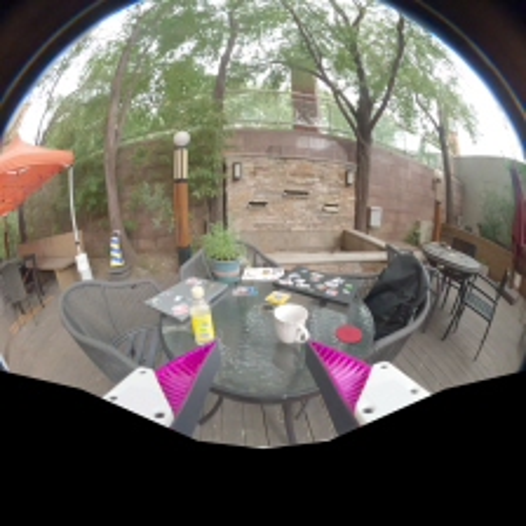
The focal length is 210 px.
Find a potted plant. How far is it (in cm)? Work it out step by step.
Position in the image: (224, 247)
Edges: (205, 252), (243, 252)
Size in the image = 243 - 205 = 38 px
Physical size ≈ 17.1 cm
Distance from the camera = focal length · physical size / size in the image = 210 · 17.1 / 38 = 94.5 cm
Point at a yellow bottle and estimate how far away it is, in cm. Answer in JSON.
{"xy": [200, 311], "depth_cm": 58.0}
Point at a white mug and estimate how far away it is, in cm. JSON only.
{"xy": [285, 332], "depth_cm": 61.5}
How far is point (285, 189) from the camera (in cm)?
356.6
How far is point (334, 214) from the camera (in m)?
3.878
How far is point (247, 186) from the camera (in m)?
3.445
